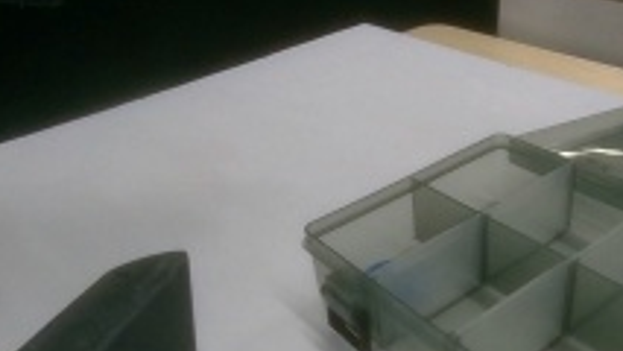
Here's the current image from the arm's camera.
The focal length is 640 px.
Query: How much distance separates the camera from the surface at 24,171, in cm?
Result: 48.2 centimeters
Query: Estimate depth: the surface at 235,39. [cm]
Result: 99.9 centimeters
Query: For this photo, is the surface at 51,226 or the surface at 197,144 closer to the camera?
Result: the surface at 51,226
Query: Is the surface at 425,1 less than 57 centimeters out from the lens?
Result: no
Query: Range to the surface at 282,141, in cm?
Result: 47.0 centimeters
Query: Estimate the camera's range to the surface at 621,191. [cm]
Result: 28.2 centimeters
